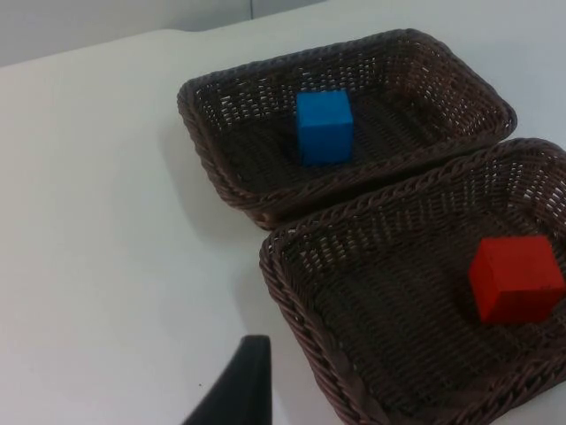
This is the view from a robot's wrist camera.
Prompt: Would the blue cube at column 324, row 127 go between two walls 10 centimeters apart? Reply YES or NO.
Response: YES

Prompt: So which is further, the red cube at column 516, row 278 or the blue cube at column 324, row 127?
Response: The blue cube lies farther out.

